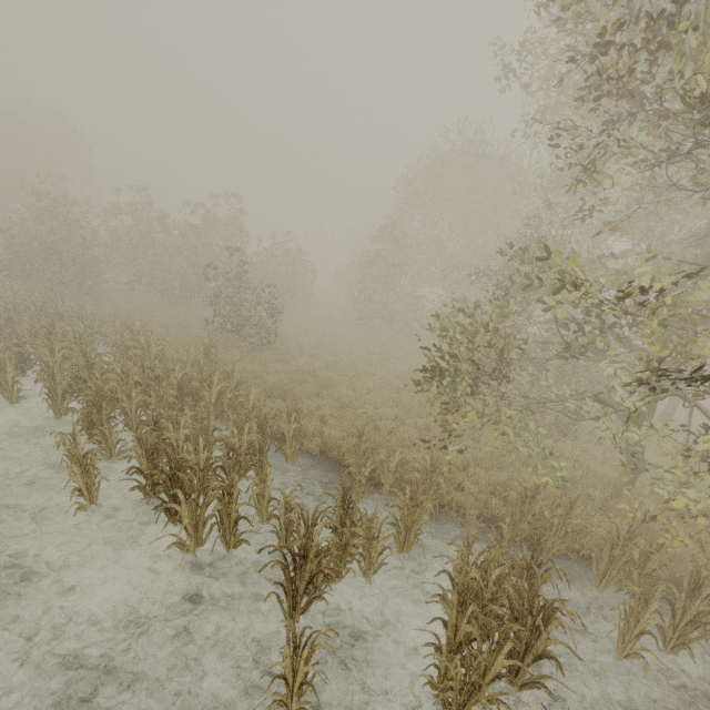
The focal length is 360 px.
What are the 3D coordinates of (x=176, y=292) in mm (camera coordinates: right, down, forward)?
(-11215, -3948, 22359)

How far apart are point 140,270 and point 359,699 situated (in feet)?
84.7

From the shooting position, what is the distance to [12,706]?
4.18m

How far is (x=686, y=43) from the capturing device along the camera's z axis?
9.73ft

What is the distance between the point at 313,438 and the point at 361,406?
252 cm

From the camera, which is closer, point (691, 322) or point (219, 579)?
point (691, 322)

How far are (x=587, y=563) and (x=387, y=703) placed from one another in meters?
4.94

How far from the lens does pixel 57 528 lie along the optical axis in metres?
6.64

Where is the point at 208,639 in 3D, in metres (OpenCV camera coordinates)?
(-2.12, 4.10, 5.11)

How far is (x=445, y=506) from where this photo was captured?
318 inches

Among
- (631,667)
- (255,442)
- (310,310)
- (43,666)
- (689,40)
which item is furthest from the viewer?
(310,310)

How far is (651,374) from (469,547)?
3493 millimetres

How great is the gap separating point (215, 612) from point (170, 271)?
22.4 meters

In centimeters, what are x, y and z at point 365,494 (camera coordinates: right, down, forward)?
(23, 308, 786)

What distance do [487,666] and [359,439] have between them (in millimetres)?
4607

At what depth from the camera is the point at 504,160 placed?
19766 mm

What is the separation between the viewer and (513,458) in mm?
9570

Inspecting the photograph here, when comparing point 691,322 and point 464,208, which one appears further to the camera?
point 464,208

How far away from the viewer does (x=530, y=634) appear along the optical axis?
15.1 feet

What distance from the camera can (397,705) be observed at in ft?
15.1

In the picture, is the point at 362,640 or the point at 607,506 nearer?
the point at 362,640

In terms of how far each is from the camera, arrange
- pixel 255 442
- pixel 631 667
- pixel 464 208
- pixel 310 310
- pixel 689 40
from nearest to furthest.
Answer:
pixel 689 40 → pixel 631 667 → pixel 255 442 → pixel 464 208 → pixel 310 310

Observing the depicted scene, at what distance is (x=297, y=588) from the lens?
5.10 m
